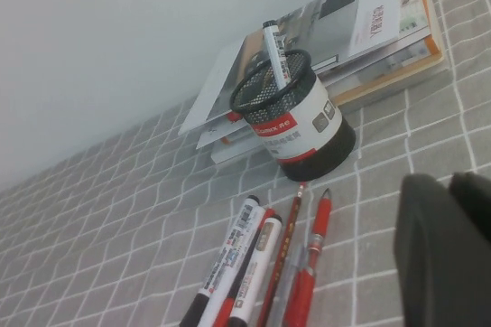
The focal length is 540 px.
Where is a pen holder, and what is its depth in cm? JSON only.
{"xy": [300, 127], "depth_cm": 50.6}
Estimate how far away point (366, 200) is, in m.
0.461
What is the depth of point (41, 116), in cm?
104.9
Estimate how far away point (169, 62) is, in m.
0.919
